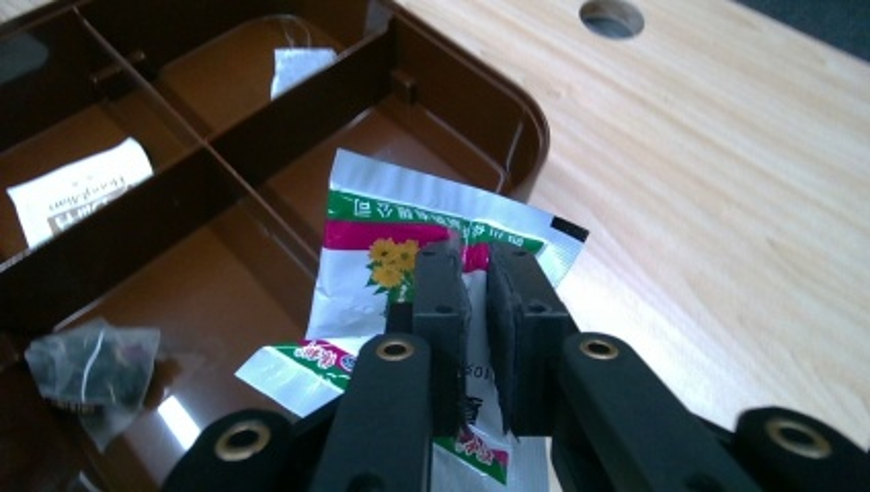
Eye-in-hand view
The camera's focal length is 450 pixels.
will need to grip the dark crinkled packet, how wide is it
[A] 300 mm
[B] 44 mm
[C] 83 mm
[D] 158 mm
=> [B] 44 mm
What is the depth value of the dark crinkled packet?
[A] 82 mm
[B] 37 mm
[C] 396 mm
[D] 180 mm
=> [D] 180 mm
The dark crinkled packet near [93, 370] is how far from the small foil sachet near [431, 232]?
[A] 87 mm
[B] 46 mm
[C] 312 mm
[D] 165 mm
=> [D] 165 mm
